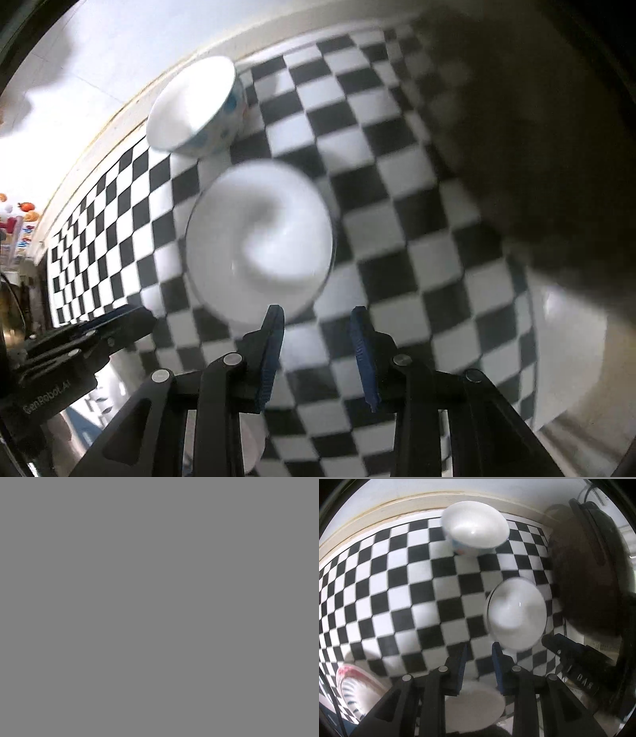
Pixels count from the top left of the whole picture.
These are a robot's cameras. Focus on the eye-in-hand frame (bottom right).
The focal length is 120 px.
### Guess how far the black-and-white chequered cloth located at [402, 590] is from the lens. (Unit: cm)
17.9

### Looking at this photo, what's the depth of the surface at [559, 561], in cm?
22.1

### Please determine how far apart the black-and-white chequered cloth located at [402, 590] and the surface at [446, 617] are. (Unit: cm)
9.4

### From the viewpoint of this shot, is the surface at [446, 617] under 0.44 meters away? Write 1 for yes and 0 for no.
1

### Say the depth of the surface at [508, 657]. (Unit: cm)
9.2

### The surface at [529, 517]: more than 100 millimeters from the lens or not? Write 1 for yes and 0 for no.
1

